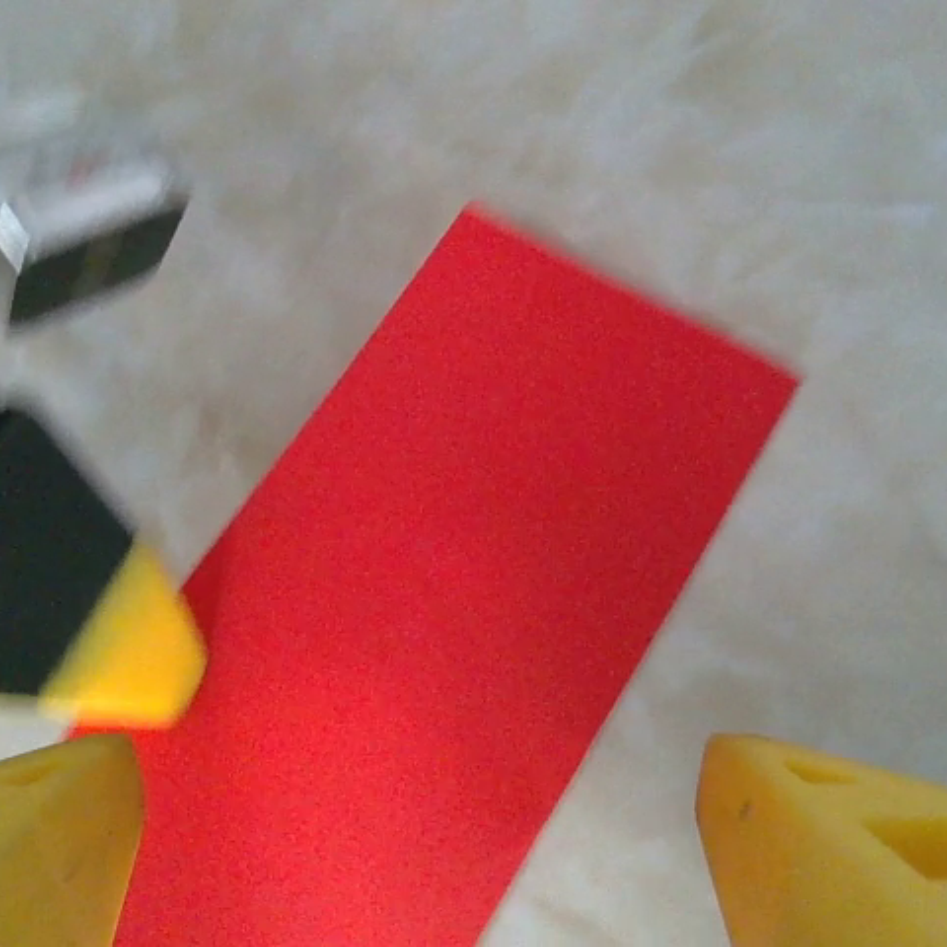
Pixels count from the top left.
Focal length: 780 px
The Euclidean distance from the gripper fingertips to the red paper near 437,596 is 10.3 centimeters.
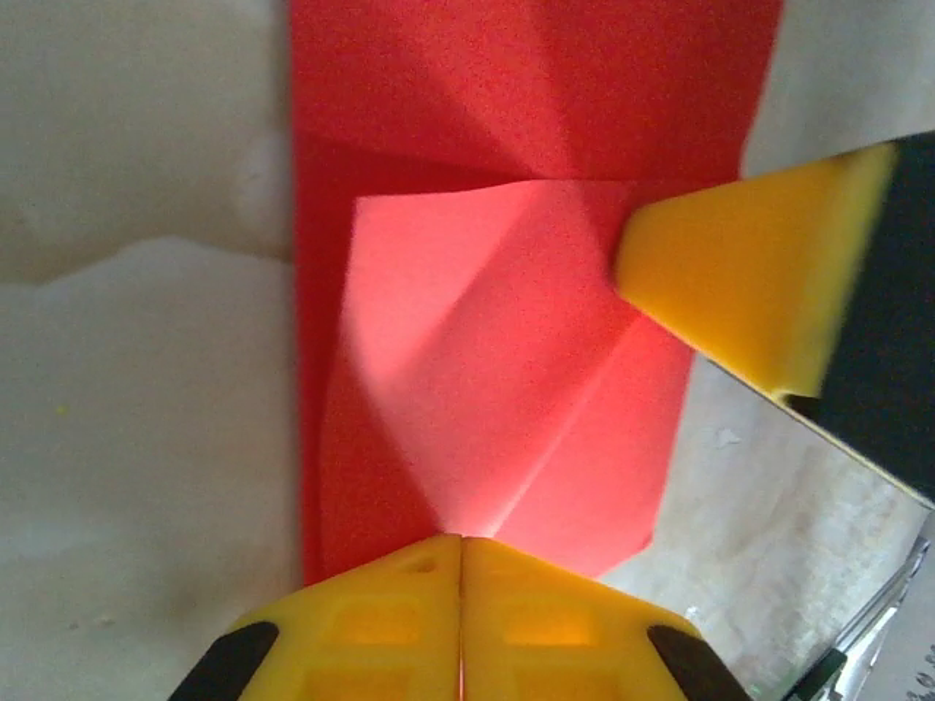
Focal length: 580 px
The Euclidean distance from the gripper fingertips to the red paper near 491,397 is 2.8 centimeters.
